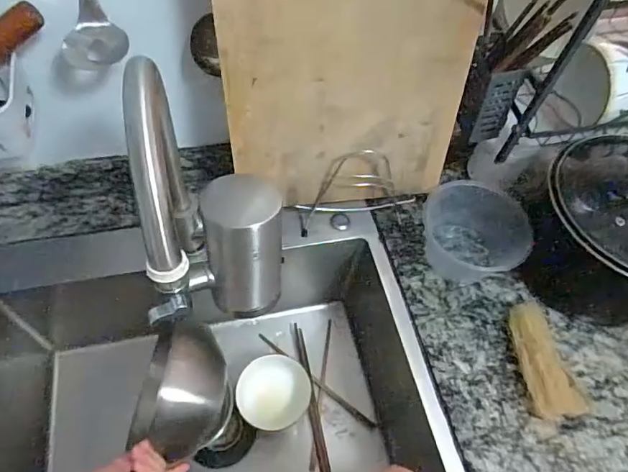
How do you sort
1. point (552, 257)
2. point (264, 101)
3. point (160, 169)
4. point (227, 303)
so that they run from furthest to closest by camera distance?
point (552, 257)
point (264, 101)
point (227, 303)
point (160, 169)

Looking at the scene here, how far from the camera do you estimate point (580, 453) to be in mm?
522

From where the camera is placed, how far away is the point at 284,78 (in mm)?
500

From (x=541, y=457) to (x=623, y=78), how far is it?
1.519ft

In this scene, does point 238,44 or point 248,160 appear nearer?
point 238,44

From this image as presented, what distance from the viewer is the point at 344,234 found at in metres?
0.688

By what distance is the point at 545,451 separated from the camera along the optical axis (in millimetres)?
525

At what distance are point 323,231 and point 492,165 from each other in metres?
0.261

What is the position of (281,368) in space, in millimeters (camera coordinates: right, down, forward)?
(-49, 198, 700)

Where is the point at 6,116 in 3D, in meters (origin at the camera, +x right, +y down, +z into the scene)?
(-0.310, -0.120, 0.468)

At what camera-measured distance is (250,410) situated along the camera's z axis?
0.685 meters

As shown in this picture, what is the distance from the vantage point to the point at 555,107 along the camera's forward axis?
65.4 cm

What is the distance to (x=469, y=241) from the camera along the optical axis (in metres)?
0.668

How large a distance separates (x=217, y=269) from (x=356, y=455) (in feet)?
1.591

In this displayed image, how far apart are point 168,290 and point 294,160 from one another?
0.279 metres

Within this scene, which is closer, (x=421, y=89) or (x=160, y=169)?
(x=160, y=169)

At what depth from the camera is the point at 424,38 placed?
50.1 cm

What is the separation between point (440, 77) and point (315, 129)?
0.153 meters

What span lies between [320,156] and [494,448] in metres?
0.393

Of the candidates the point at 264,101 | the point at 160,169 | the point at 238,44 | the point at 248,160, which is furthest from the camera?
the point at 248,160

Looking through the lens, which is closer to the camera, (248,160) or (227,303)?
(227,303)

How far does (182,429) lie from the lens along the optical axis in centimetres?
53.6

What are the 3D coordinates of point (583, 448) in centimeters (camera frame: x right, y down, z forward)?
(30.4, 23.9, 52.5)
